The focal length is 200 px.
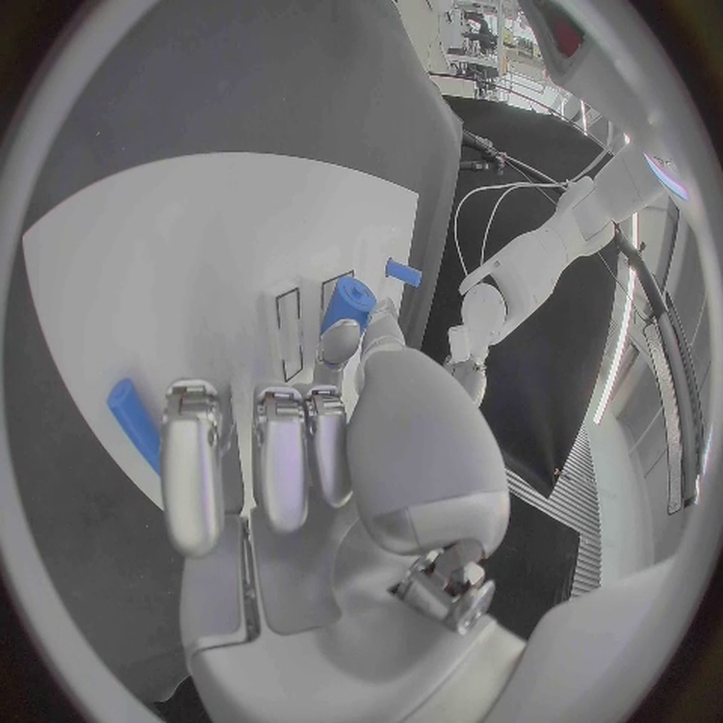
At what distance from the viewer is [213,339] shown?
0.10 meters

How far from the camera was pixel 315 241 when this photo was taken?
143 millimetres

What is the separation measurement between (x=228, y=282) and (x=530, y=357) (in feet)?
3.38

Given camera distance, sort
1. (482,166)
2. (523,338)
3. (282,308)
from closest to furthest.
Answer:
(282,308) → (482,166) → (523,338)

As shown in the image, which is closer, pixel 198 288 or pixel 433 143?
pixel 198 288

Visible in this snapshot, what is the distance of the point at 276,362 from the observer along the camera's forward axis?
0.15 metres

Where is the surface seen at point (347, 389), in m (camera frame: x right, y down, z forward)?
(-0.011, 0.031, 0.273)

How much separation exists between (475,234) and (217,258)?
0.92 m

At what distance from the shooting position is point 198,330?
88 mm

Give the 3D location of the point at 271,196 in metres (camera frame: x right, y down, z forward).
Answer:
(-0.050, -0.079, 0.100)

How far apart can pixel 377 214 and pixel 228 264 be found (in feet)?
0.55

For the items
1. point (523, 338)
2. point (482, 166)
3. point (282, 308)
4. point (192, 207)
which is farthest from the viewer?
point (523, 338)

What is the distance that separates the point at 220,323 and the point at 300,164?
0.313 feet

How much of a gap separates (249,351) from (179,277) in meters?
0.06

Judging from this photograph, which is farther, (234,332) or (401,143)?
(401,143)

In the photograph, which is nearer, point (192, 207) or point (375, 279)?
point (192, 207)

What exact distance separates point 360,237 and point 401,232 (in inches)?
4.40

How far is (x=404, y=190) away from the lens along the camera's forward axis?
0.24 metres

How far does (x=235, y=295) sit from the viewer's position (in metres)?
0.10

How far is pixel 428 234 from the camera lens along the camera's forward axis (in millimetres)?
399

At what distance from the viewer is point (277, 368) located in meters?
0.15

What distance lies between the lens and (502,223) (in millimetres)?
624

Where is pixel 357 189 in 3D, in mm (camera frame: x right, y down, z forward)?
(2, -127, 162)
